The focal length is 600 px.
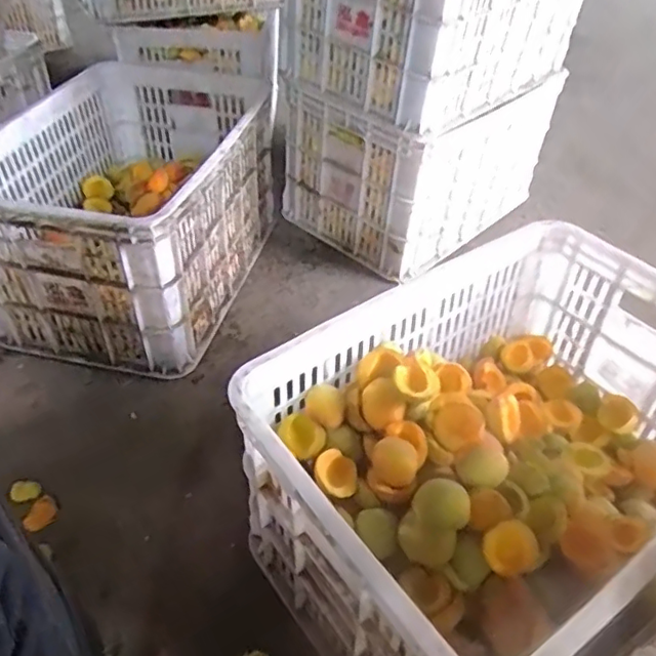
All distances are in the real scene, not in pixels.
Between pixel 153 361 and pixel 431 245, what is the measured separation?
0.543 meters

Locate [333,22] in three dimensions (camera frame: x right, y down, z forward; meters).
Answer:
(0.009, -0.489, 0.962)

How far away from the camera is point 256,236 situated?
3.853 feet

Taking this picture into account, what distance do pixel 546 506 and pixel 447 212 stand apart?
63.8 centimetres

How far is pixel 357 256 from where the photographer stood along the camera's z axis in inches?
44.96

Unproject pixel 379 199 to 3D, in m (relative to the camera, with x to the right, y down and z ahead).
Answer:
(0.090, -0.225, 1.050)

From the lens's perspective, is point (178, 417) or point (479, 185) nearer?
point (178, 417)

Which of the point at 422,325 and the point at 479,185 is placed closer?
the point at 422,325

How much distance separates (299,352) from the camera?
613 millimetres

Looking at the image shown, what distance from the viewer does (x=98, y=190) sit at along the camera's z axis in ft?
3.765

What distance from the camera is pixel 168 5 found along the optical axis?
132.9 centimetres

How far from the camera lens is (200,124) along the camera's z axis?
1.220 meters

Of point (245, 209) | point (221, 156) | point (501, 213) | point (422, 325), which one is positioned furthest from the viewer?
point (501, 213)

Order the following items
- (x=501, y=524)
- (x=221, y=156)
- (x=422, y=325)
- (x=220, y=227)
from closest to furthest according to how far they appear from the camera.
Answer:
(x=501, y=524) → (x=422, y=325) → (x=221, y=156) → (x=220, y=227)

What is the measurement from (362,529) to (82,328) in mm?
569

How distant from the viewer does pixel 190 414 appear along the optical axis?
101.3 cm

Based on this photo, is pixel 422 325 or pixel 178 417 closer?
pixel 422 325

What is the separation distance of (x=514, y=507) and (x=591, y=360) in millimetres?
311

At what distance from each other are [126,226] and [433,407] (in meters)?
0.435

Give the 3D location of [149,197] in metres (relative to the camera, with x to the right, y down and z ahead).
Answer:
(-0.340, -0.249, 1.144)

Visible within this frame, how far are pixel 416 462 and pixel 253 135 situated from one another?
0.640 m

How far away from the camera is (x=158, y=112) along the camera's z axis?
3.925ft

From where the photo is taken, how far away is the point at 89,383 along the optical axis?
0.967m
